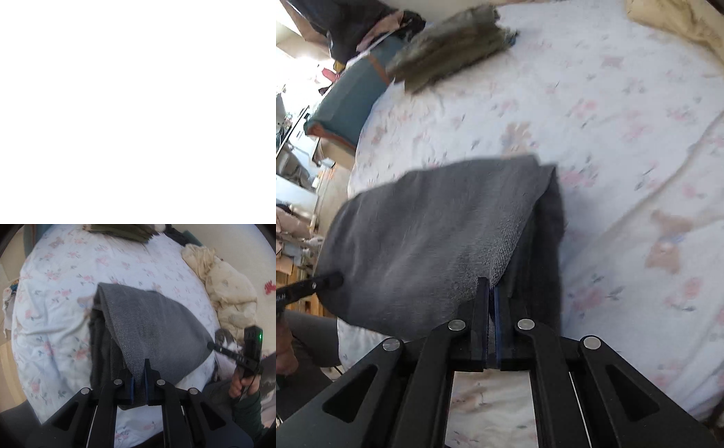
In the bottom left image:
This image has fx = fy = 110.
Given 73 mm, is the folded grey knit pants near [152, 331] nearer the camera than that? No.
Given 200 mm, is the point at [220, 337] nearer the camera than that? No.
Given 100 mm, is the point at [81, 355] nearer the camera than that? No.
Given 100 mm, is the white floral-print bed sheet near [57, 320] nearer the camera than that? No.
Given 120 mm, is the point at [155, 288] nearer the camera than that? No.
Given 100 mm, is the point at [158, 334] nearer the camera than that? No.
